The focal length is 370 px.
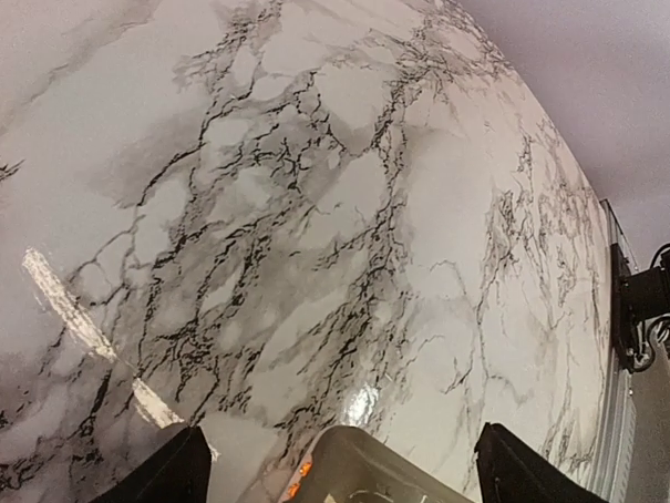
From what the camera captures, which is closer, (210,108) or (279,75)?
(210,108)

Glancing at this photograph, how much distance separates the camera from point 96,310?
0.094 metres

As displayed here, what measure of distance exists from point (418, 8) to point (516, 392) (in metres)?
0.358

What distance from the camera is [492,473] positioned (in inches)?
3.12

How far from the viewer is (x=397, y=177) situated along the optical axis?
19.2 cm

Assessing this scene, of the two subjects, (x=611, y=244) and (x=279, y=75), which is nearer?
(x=279, y=75)

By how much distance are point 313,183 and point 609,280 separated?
16.91 inches

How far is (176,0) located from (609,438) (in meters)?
0.476

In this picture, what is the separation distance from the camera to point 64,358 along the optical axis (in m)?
0.084

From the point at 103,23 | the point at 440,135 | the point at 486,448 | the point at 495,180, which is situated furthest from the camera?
the point at 495,180

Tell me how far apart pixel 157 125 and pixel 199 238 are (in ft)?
0.157

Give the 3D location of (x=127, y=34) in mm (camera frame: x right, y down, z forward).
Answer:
(-91, -95, 128)

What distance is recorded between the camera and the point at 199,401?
10.2cm

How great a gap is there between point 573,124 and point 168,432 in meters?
0.606

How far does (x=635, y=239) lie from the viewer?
0.522m

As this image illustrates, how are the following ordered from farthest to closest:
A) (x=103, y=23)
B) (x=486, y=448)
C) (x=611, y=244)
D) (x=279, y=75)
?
(x=611, y=244)
(x=279, y=75)
(x=103, y=23)
(x=486, y=448)

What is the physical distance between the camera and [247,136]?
0.147 metres

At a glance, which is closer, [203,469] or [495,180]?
[203,469]

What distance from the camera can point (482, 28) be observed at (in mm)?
466

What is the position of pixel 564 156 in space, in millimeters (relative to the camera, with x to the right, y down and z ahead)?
(311, -130, 432)

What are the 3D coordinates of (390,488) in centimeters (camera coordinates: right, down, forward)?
(1.8, 7.7, 10.4)

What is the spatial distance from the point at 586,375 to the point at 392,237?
9.33 inches

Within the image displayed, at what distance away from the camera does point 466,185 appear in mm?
233
